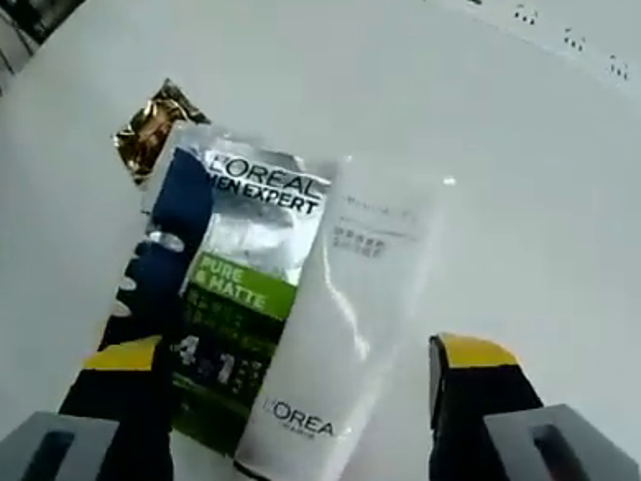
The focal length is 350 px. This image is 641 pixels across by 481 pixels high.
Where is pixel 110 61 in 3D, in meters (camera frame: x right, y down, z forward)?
(-0.199, -0.164, 0.253)

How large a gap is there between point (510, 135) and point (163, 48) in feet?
0.892

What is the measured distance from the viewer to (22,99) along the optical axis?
0.929 feet

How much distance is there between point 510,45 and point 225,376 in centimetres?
26.0

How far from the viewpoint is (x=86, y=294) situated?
0.186 metres

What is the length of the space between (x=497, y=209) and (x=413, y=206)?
44 millimetres

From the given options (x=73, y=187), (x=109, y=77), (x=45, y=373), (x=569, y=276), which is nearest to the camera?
(x=569, y=276)

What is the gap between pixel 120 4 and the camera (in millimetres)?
292

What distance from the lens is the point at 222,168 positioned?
18.7cm

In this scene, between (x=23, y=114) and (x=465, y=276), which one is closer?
(x=465, y=276)

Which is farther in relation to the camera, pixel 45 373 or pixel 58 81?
pixel 58 81

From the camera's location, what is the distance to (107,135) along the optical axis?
222mm

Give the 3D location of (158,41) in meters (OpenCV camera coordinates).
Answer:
(-0.143, -0.172, 0.245)

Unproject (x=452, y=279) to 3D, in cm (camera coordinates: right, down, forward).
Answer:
(6.1, 2.0, 15.3)

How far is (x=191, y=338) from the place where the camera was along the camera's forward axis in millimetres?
162

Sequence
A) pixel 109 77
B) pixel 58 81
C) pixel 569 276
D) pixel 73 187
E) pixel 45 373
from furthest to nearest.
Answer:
1. pixel 58 81
2. pixel 109 77
3. pixel 73 187
4. pixel 45 373
5. pixel 569 276

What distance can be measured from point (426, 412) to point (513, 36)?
234mm

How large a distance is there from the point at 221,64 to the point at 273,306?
17.4cm

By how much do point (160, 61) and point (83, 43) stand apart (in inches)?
6.64

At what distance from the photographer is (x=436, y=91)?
181mm

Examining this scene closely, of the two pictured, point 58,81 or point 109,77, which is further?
point 58,81

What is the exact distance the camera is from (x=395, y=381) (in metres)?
0.145

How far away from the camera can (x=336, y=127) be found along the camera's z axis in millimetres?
186
